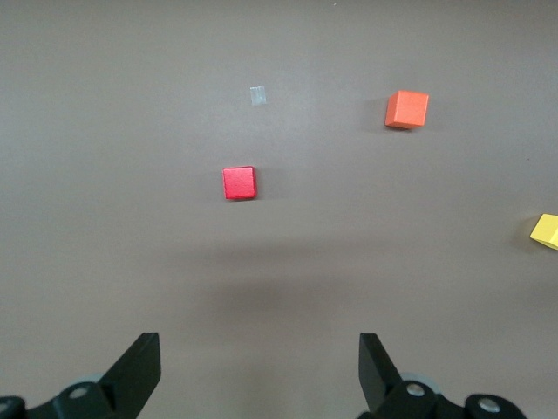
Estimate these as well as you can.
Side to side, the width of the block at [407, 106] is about 62mm.
